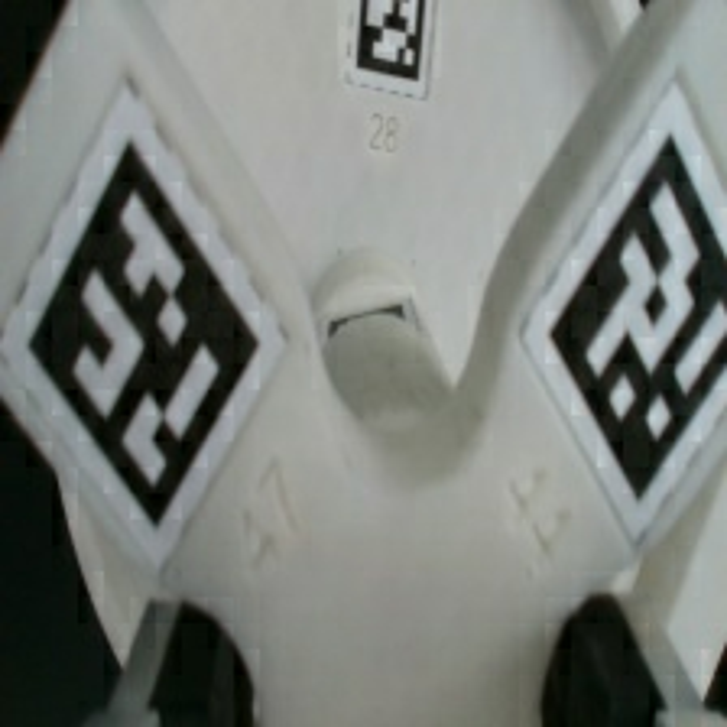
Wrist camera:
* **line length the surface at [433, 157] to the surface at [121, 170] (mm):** 132
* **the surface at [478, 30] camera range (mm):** 165
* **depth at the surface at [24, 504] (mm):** 187
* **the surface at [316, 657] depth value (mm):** 63
